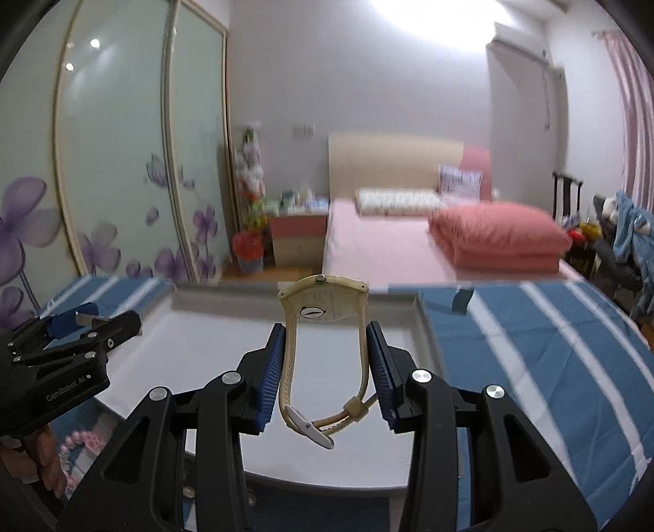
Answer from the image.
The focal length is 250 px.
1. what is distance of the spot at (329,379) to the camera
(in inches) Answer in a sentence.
Measured from the camera, the spot at (329,379) is 8.3 in away.
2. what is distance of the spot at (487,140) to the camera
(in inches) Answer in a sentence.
Measured from the camera, the spot at (487,140) is 69.5 in away.
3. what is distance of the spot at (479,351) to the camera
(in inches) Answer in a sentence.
Measured from the camera, the spot at (479,351) is 8.8 in away.
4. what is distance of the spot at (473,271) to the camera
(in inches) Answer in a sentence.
Measured from the camera, the spot at (473,271) is 39.3 in away.
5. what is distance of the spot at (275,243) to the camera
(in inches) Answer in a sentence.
Measured from the camera, the spot at (275,243) is 77.7 in away.
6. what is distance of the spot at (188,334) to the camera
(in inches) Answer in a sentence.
Measured from the camera, the spot at (188,334) is 10.3 in away.
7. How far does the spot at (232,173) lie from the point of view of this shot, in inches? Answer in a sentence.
The spot at (232,173) appears at a camera distance of 79.1 in.
